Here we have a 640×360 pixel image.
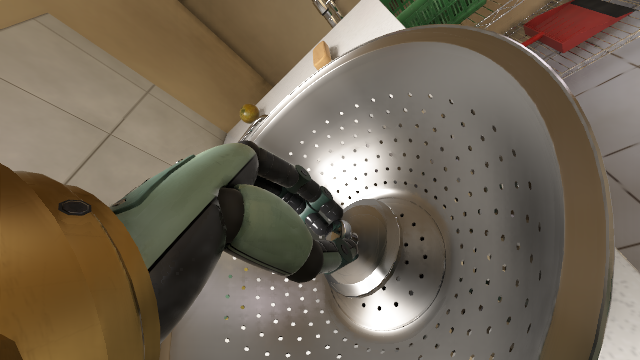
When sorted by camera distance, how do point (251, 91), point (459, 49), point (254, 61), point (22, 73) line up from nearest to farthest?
point (459, 49) → point (22, 73) → point (251, 91) → point (254, 61)

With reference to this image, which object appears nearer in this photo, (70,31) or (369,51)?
(369,51)

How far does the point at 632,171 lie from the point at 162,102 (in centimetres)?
150.7

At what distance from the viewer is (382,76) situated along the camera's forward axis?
167mm

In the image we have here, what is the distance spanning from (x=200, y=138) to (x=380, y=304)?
2.503 feet

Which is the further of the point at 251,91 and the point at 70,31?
the point at 251,91

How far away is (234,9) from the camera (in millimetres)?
1084

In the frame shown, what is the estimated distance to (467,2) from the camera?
85.0 centimetres

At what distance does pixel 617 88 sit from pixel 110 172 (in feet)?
5.493

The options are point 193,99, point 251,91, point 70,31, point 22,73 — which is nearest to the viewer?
point 22,73

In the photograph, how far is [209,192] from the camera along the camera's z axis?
7.1 cm

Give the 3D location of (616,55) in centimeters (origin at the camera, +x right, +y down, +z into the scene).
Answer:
(120.0, -50.4, 96.5)

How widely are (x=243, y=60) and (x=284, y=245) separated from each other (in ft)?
4.547

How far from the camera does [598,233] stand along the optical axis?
48 mm

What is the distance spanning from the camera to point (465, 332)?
0.384 feet

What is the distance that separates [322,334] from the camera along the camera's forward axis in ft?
0.588

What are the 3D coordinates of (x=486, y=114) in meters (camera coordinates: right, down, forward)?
(0.079, -0.031, 0.113)

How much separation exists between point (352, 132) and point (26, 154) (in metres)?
0.603

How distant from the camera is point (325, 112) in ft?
0.710

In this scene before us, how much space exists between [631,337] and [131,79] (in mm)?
953

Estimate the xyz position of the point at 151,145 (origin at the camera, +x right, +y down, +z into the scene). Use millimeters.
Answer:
(-443, -91, 626)

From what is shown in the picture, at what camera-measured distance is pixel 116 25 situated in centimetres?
73.0

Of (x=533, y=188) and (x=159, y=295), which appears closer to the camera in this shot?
(x=159, y=295)
